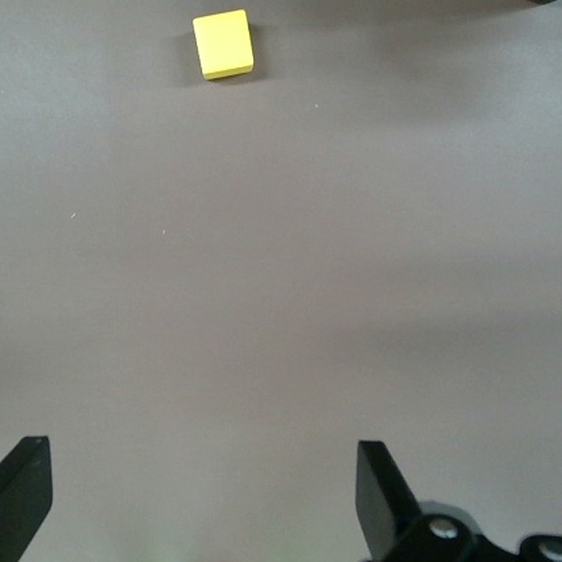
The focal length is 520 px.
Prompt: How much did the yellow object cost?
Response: I can't tell its price from a photo.

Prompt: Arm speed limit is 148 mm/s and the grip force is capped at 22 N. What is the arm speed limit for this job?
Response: The arm speed limit is 148 mm/s.

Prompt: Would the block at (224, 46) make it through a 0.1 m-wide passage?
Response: yes

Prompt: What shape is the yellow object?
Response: Roughly a cube

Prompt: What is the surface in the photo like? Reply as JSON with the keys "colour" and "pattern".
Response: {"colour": "grey", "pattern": "plain"}

